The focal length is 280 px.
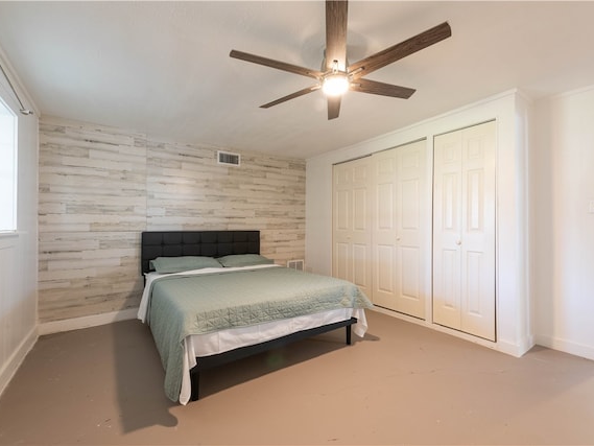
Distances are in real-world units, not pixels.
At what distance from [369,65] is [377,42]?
0.92ft

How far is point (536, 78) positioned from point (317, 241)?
11.3 feet

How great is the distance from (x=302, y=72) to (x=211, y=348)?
75.7 inches

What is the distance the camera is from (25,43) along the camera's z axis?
188cm

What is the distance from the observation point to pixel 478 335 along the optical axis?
9.21 feet

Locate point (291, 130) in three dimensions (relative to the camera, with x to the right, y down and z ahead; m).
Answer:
(-0.06, -1.16, 3.55)

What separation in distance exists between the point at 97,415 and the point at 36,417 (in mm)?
363

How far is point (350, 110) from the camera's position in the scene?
292cm

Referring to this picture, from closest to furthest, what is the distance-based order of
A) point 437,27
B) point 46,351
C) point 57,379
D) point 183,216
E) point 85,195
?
1. point 437,27
2. point 57,379
3. point 46,351
4. point 85,195
5. point 183,216

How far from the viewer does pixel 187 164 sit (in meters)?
4.05

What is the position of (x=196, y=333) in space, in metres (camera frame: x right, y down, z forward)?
(-0.66, 0.73, 1.90)

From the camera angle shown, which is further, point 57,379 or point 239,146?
point 239,146

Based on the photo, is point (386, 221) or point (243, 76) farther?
point (386, 221)

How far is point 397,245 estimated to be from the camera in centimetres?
366

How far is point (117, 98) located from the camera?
2.70 metres

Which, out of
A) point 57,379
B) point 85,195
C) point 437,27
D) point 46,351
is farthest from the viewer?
point 85,195

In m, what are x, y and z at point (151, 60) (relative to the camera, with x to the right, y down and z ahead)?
(-1.03, -1.16, 2.05)

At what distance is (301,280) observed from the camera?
2.97 m

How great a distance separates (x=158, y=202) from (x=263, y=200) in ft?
5.15

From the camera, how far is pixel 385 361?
247cm

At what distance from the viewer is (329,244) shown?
15.4 ft

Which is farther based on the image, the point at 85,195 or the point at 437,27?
the point at 85,195

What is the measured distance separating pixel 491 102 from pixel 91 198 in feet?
14.5
